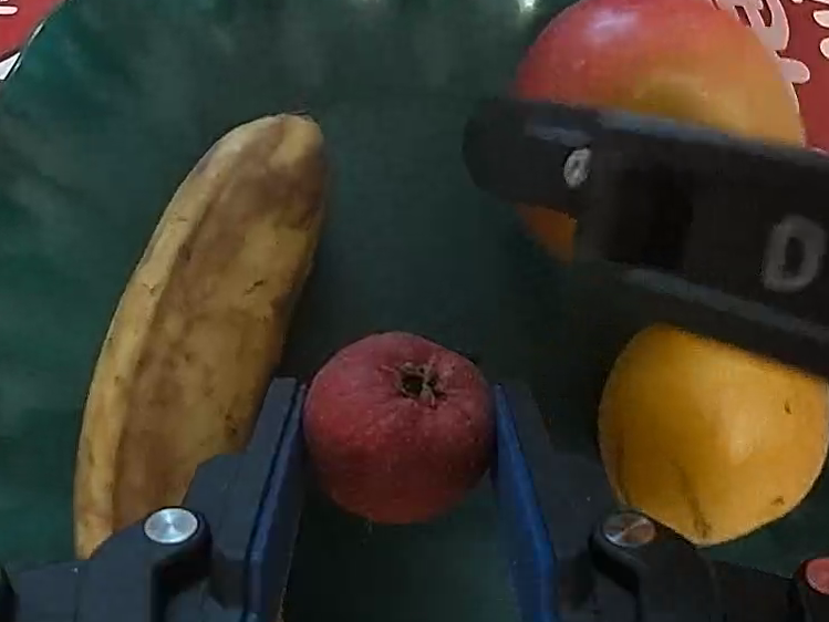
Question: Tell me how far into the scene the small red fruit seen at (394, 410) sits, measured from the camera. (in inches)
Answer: Approx. 4.3 in

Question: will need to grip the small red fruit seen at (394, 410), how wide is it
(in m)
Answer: Approx. 0.032 m

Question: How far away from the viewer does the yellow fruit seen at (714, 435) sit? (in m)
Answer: Approx. 0.116 m

